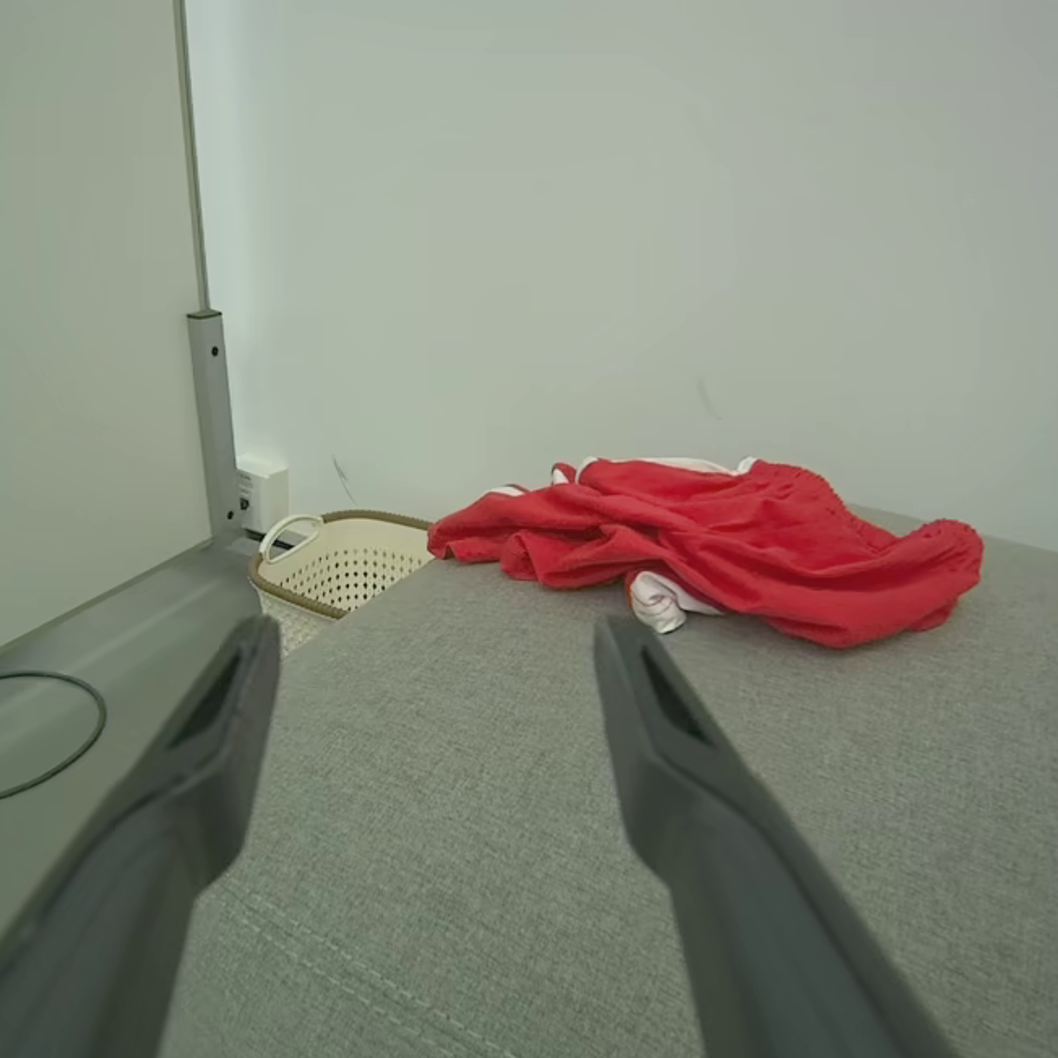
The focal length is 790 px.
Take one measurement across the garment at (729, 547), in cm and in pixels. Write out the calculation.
Actual size ≈ 28.1 cm
Edge pixels: (435, 522), (980, 569)
Size in the image = √((980 - 435)² + (569 - 522)²) = 547 px
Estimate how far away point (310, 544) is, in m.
1.027
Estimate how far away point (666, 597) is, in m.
0.371
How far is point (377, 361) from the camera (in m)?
0.926
